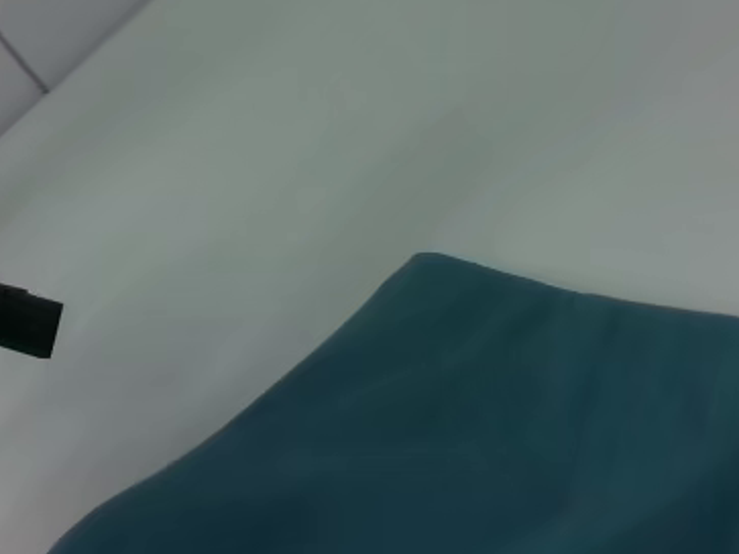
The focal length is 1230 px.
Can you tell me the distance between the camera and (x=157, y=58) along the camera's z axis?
0.80 meters

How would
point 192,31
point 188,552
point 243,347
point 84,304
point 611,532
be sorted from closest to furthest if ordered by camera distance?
point 611,532 → point 188,552 → point 243,347 → point 84,304 → point 192,31

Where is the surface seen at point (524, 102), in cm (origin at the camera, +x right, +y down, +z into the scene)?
(6.5, -7.3, 51.8)

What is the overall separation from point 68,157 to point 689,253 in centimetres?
46.3

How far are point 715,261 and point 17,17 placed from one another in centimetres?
60.9

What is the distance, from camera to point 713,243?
0.40 metres

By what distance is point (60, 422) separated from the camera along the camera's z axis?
1.762 feet

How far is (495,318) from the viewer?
0.43 meters

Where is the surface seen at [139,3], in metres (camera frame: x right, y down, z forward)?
(-0.171, -0.203, 0.901)

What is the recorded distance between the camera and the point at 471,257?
1.511ft

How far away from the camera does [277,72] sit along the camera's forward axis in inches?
26.67

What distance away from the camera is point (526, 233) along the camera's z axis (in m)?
0.46

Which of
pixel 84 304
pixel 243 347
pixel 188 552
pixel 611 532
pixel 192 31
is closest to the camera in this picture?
pixel 611 532

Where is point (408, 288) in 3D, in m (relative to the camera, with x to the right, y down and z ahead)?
(0.014, 0.004, 0.464)

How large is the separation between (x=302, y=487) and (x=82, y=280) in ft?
0.84

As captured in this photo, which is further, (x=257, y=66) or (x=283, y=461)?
(x=257, y=66)

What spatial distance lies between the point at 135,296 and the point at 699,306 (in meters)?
0.29

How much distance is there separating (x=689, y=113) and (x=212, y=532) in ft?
0.74

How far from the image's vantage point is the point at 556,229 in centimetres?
44.8

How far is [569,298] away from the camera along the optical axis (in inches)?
16.35

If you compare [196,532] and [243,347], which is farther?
[243,347]

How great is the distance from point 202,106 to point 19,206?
13.5 cm

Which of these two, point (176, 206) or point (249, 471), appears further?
point (176, 206)
